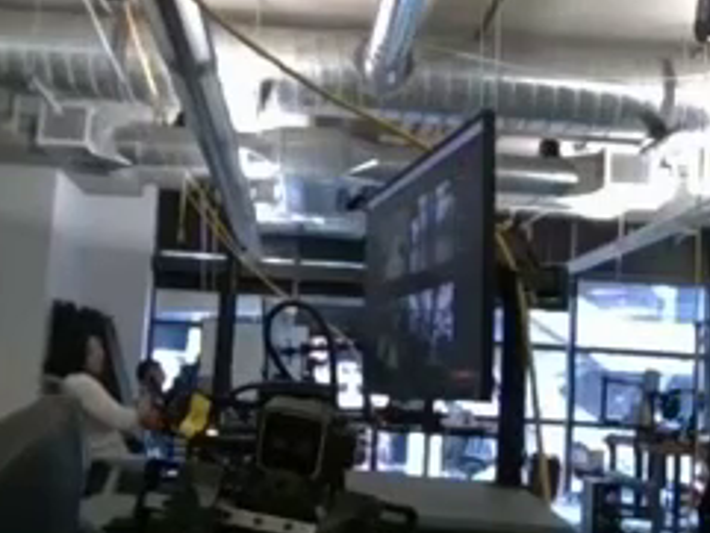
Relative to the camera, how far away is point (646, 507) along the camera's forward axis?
494.5cm

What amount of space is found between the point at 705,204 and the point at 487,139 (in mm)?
4176

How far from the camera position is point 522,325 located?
62.37 inches

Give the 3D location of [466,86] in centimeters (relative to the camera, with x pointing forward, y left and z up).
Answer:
(411.8, -47.5, 77.2)

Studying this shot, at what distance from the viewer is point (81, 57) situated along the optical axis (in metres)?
4.184

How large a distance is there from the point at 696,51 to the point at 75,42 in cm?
270.2

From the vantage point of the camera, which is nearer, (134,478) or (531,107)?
(134,478)

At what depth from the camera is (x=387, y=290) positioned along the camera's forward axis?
1.574 meters

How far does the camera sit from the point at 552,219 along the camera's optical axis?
5.338 meters

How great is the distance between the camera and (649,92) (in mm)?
4096

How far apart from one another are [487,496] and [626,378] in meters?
3.888

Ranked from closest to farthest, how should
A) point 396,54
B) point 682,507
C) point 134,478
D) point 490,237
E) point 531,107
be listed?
point 134,478
point 490,237
point 396,54
point 531,107
point 682,507

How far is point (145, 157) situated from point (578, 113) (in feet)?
7.553

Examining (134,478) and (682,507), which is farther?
(682,507)

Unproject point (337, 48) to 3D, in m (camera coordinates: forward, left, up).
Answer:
(4.023, 0.079, 0.919)

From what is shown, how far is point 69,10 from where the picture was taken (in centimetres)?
418.8

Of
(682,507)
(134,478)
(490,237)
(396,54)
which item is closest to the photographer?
(134,478)

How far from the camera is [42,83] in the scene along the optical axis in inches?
174.35

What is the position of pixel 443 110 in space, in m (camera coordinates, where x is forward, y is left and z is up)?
(4.217, -0.383, 0.687)

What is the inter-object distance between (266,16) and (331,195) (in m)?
1.381

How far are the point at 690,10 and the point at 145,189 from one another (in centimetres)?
294.0

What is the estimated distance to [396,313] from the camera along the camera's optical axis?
59.99 inches
